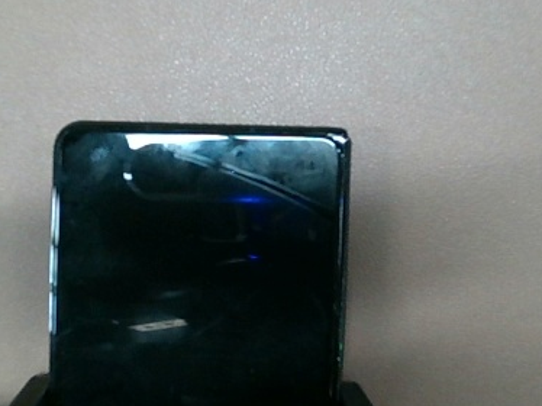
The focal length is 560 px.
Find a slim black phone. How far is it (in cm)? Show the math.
Position in the image: (197, 268)
Edges: (49, 323), (344, 332)
Span in the image = √((344 - 49)² + (332 - 323)²) = 295 px
True span ≈ 7.1 cm
Depth = focal length × true span / span in the image = 560 × 7.1 / 295 = 13.5 cm
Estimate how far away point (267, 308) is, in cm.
13.4
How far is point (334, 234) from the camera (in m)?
0.133
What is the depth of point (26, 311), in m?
0.147
